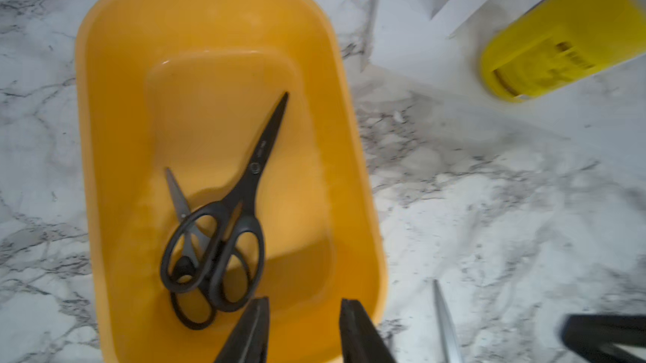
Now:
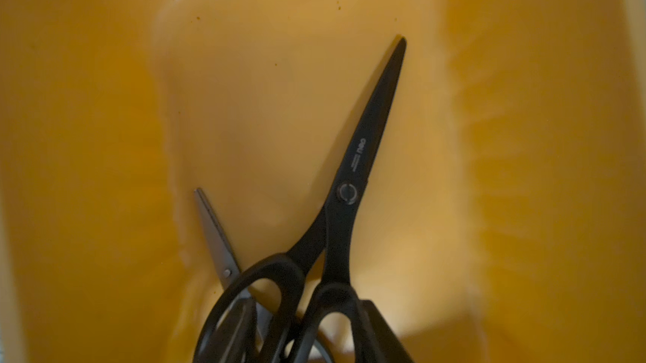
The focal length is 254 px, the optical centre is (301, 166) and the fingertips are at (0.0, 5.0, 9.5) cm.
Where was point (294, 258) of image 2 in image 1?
[224, 203]
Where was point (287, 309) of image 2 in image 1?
[219, 232]
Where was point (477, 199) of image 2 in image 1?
[325, 173]
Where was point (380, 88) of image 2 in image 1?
[275, 115]
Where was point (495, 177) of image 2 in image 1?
[334, 161]
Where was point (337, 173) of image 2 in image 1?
[250, 158]
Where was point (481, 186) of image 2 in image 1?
[327, 166]
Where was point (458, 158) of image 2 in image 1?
[316, 152]
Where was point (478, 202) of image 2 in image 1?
[326, 174]
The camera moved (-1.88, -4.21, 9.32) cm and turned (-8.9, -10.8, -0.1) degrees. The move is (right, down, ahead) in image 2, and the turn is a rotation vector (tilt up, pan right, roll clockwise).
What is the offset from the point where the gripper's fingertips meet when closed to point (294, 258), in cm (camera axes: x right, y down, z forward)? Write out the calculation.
Match in image 1: (224, 203)
Lens distortion: small
Without the rotation = (224, 203) rotated by (8.9, 10.8, 0.1) degrees = (275, 162)
Shift in y = 162 - 258 = -96 px
Pixels from centre = 162 - 166 = -4 px
Depth = (focal length * move down - pixels from centre * move ahead) / shift = (254 * (-4.21) - (-4) * 9.32) / (-96) = (-1069.34 - (-37.28)) / (-96) = -1032.06 / (-96) = 10.8 cm
Right of the camera ≈ -0.3 cm
Down from the camera ≈ 3.6 cm
From the fingertips = (right, down, depth) - fingertips = (-0.3, 3.6, 10.8) - (0.0, 5.0, 9.5) = (-0.3, -1.4, 1.3) cm
Would closing now pinch that exact spot? no
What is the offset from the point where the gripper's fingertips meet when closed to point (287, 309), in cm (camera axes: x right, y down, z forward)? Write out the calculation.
Match in image 1: (219, 232)
Lens distortion: small
Without the rotation = (219, 232) rotated by (8.9, 10.8, 0.1) degrees = (271, 189)
Shift in y = 189 - 309 = -120 px
Pixels from centre = 189 - 166 = 23 px
Depth = (focal length * move down - pixels from centre * move ahead) / shift = (254 * (-4.21) - 23 * 9.32) / (-120) = (-1069.34 - 214.36) / (-120) = -1283.7 / (-120) = 10.7 cm
Right of the camera ≈ -0.6 cm
Down from the camera ≈ 5.7 cm
From the fingertips = (right, down, depth) - fingertips = (-0.6, 5.7, 10.7) - (0.0, 5.0, 9.5) = (-0.6, 0.7, 1.2) cm
Would closing now pinch that exact spot? maybe
